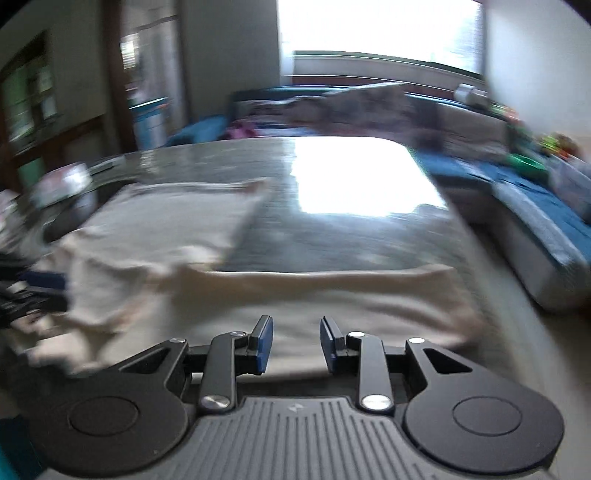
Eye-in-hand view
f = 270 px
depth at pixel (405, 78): 2.151 m
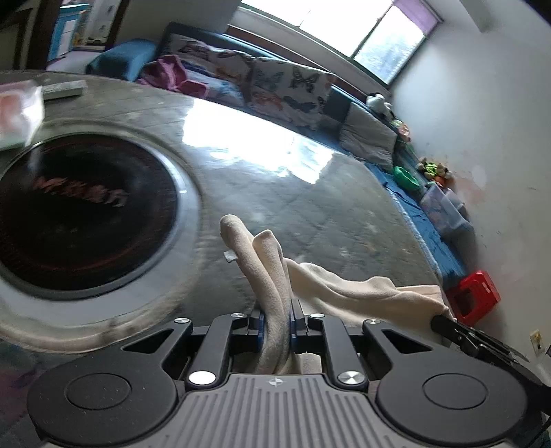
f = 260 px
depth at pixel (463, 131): 1.800 m
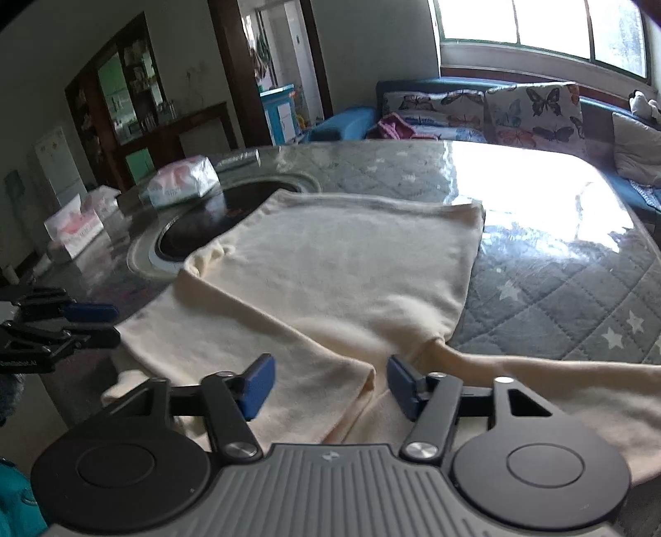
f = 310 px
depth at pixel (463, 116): 1.470 m
